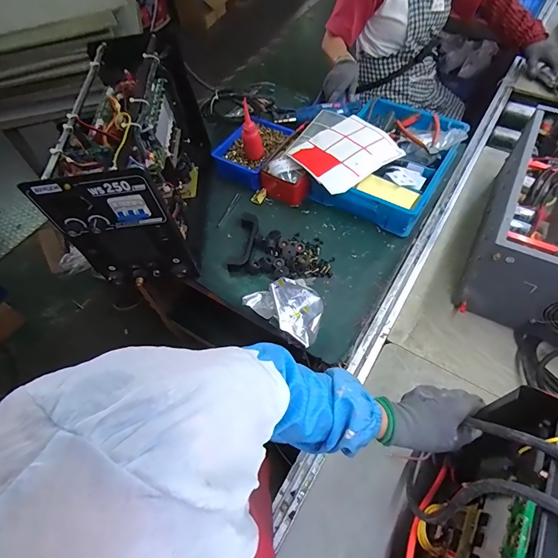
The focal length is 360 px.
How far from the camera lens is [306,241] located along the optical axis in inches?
32.92

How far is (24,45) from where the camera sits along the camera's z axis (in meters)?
1.067

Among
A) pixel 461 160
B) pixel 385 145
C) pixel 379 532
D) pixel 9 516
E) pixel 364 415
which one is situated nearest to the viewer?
pixel 9 516

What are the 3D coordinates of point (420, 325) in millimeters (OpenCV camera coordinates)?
(290, 95, 733)

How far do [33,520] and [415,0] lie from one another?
1472mm

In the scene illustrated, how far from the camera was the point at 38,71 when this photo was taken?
3.488 feet

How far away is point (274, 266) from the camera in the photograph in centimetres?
79.4

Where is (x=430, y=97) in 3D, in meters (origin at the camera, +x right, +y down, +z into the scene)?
(0.587, -0.706, 1.386)

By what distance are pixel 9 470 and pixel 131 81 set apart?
0.786 metres

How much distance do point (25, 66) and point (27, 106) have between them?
0.664 feet

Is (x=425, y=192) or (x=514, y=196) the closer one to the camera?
(x=514, y=196)

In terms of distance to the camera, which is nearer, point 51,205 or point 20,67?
point 51,205

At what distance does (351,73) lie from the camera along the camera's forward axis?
106.3 cm

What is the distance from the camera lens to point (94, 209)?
0.591 metres

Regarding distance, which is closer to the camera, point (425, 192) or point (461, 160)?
point (425, 192)

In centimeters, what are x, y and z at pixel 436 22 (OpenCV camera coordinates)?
(53.4, -87.0, 121.0)

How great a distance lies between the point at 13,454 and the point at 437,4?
155.3 cm

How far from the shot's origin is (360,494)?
0.583 metres

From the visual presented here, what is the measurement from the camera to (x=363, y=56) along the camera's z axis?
126.4cm

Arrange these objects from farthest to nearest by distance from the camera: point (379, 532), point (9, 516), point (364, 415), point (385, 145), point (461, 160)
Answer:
1. point (461, 160)
2. point (385, 145)
3. point (379, 532)
4. point (364, 415)
5. point (9, 516)

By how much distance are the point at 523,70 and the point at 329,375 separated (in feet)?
4.433

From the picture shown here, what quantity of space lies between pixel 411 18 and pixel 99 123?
3.452ft

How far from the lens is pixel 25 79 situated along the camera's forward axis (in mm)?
1108
